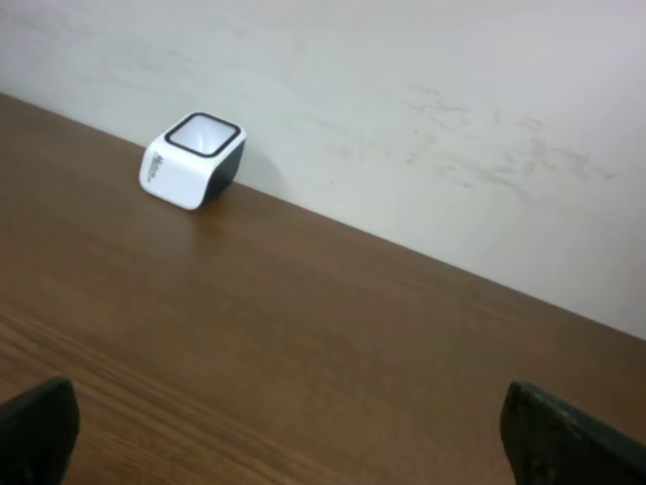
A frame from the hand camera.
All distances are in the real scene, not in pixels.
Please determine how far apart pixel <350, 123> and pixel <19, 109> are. The distance is about 506 mm.
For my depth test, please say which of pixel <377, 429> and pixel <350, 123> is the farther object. pixel <350, 123>
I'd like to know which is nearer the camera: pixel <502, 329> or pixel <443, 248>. Pixel <502, 329> is closer to the camera.
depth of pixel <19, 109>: Roughly 631 mm from the viewpoint.
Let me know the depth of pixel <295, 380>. The depth is 344 mm.
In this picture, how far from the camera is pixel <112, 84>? Close to 632 mm.
